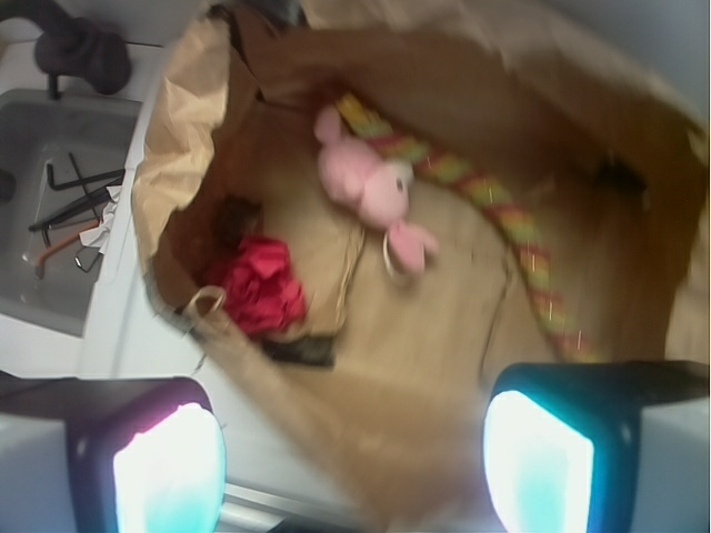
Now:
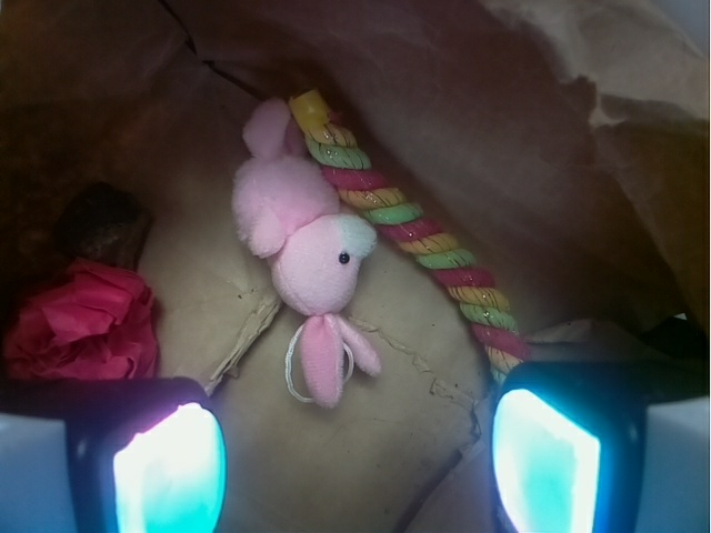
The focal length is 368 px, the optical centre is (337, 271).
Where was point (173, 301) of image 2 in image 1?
[295, 255]
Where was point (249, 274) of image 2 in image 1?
[336, 223]
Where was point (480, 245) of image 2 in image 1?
[473, 158]
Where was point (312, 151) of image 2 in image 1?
[357, 131]
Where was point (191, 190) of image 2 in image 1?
[281, 184]
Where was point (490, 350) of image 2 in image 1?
[500, 218]
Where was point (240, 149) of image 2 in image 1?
[305, 148]
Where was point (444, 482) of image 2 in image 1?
[500, 311]
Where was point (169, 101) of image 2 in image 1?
[247, 133]
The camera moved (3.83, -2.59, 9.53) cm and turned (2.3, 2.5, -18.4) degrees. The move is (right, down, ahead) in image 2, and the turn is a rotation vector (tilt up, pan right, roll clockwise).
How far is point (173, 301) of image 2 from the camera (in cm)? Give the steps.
In image 1: (295, 255)
Lens distortion: small
With the camera's turn undone = (295, 255) rotated by (-2.3, -2.5, 18.4) degrees = (284, 254)
Disparity in x = 284 - 173 = 111 px
Pixels from centre = 284 - 337 = -53 px
Depth = (focal length · move right - pixels from centre · move ahead) / disparity = (368 · 3.83 - (-53) · 9.53) / 111 = (1409.44 - (-505.09)) / 111 = 1914.53 / 111 = 17.2 cm
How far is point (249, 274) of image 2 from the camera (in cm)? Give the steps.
In image 1: (336, 223)
Lens distortion: small
With the camera's turn undone = (336, 223) rotated by (-2.3, -2.5, 18.4) degrees = (333, 237)
Disparity in x = 333 - 249 = 84 px
Pixels from centre = 333 - 337 = -4 px
Depth = (focal length · move right - pixels from centre · move ahead) / disparity = (368 · 3.83 - (-4) · 9.53) / 84 = (1409.44 - (-38.12)) / 84 = 1447.56 / 84 = 17.2 cm
